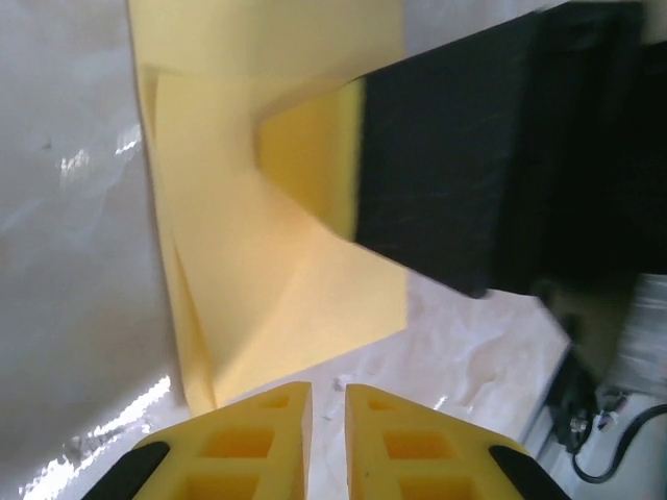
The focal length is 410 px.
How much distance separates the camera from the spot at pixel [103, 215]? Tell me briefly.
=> From the lens, the spot at pixel [103, 215] is about 0.094 meters away.
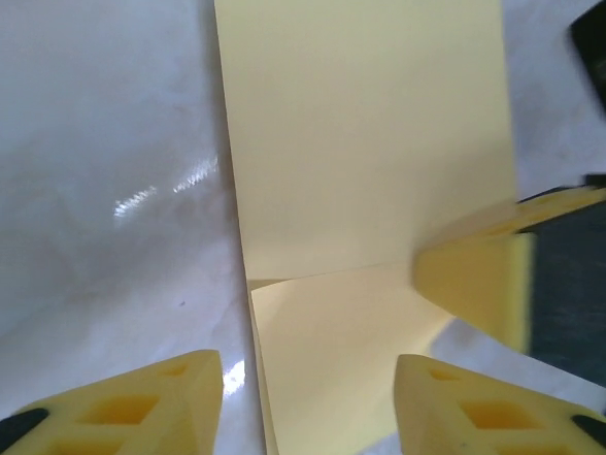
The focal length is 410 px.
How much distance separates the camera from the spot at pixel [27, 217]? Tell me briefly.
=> From the lens, the spot at pixel [27, 217] is about 0.116 meters away.
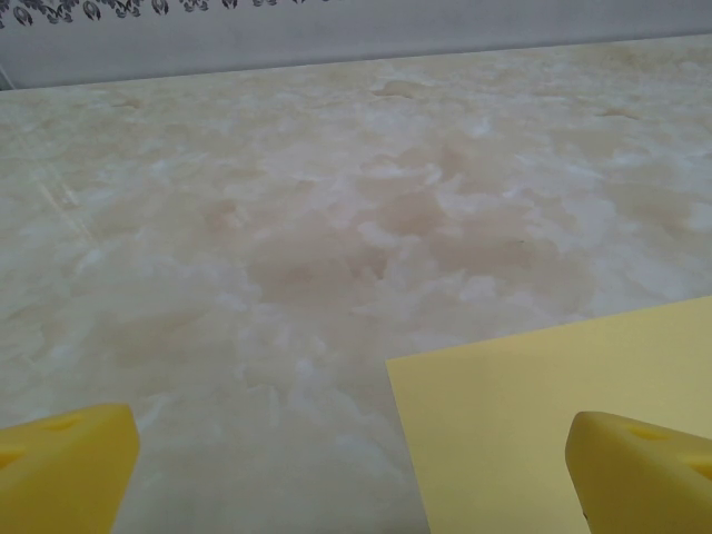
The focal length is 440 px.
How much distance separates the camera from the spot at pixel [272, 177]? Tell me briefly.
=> From the lens, the spot at pixel [272, 177] is about 0.274 meters away.
